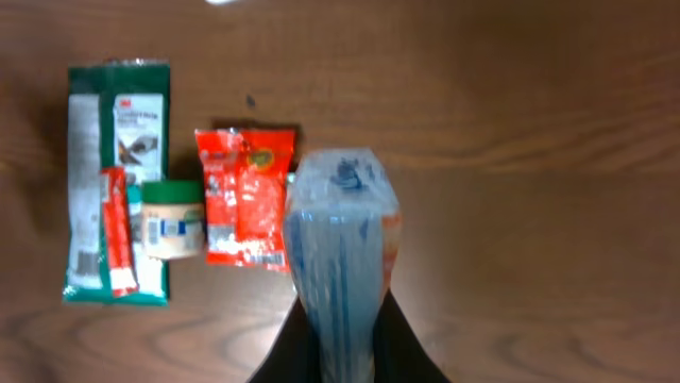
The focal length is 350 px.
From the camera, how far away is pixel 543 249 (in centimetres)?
37.2

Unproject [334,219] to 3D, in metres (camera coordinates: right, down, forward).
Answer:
(-0.001, 0.006, 0.069)

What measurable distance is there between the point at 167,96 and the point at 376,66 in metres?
0.254

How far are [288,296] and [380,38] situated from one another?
1.038 feet

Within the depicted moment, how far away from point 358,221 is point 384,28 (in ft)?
1.218

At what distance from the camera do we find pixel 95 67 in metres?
0.431

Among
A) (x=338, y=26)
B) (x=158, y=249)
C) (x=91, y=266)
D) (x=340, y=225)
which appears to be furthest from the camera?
(x=91, y=266)

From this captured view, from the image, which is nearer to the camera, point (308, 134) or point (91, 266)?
point (308, 134)

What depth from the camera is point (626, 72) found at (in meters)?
0.355

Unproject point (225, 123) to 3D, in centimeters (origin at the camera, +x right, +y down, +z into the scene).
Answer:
(-13.3, -7.9, 41.3)

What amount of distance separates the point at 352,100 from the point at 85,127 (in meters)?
0.330

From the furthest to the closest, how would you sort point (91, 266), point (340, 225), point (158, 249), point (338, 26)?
point (91, 266), point (338, 26), point (158, 249), point (340, 225)

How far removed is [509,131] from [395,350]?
369 millimetres

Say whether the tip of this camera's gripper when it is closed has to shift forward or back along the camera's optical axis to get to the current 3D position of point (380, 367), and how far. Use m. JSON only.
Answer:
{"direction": "back", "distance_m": 0.033}

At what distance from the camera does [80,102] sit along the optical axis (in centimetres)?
42.6

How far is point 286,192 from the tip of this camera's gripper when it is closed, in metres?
0.293

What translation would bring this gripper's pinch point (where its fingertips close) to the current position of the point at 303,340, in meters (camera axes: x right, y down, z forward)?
(-0.006, -0.006, -0.029)

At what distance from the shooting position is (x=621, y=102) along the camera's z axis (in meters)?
0.357

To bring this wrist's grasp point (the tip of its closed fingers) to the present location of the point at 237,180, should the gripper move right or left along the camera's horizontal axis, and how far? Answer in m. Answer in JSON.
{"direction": "left", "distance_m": 0.108}

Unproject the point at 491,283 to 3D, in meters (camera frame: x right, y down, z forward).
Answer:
(0.171, 0.103, 0.380)

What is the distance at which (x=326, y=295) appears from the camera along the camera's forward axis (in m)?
0.073

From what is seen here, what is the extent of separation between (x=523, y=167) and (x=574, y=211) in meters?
0.071

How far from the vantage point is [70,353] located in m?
0.452

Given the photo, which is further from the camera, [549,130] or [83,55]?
[83,55]

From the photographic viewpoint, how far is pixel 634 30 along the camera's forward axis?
35.3cm

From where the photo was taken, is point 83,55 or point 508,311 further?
point 83,55

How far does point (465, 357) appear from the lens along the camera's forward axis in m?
0.387
